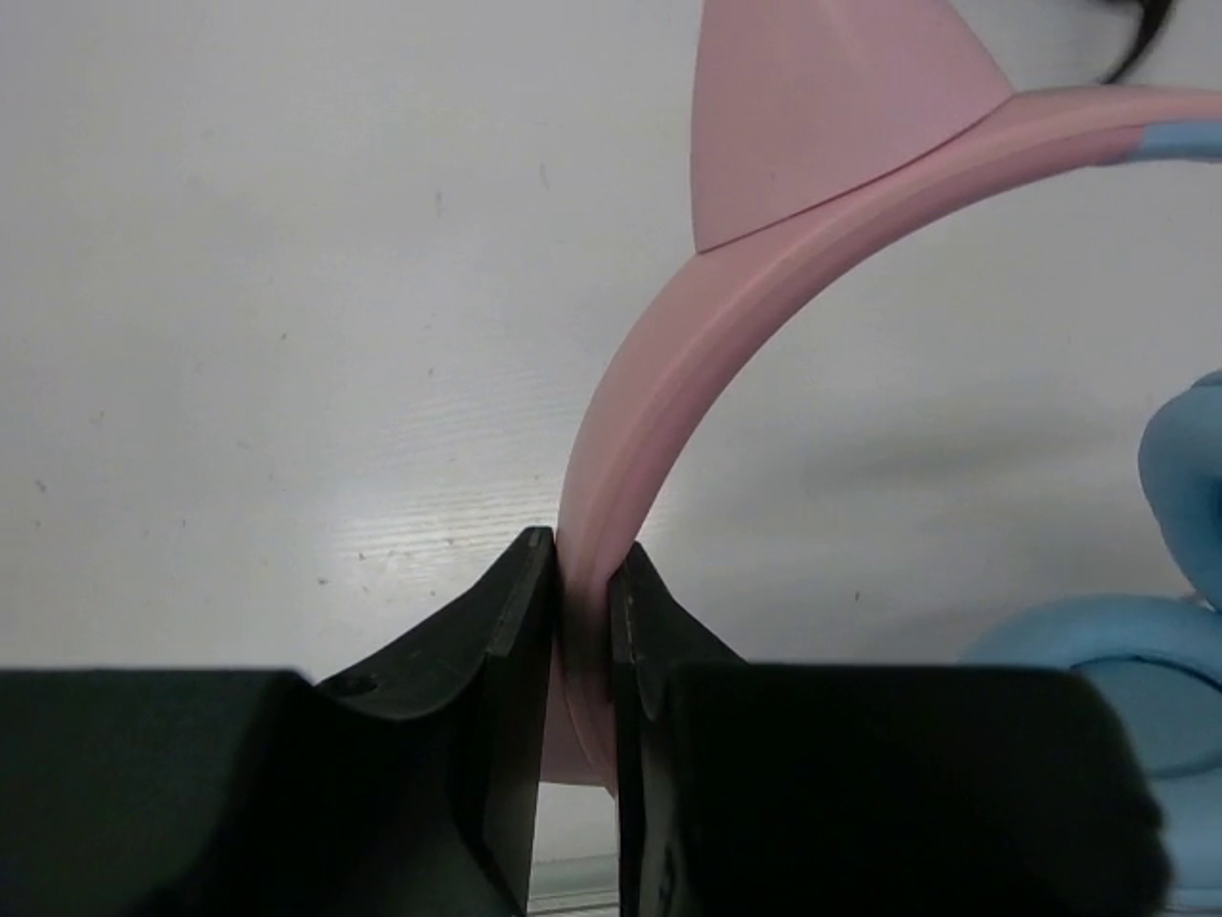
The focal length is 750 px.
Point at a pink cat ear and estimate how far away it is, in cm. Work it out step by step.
Pixel: (821, 94)
Opposite edges: (694, 126), (969, 126)
Size in the image = 969 - 694 = 275 px
Actual size ≈ 4.2 cm
Distance from the camera = focal length · actual size / size in the image = 750 · 4.2 / 275 = 11.5 cm
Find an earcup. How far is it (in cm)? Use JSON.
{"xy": [1148, 650], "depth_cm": 18.1}
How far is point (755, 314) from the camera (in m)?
0.106
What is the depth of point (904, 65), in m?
0.106
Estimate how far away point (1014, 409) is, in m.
0.402
